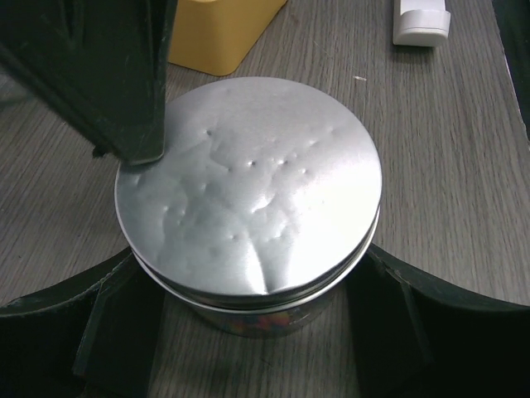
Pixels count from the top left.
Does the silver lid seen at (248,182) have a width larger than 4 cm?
yep

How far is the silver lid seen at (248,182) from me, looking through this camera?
Its depth is about 9.5 cm.

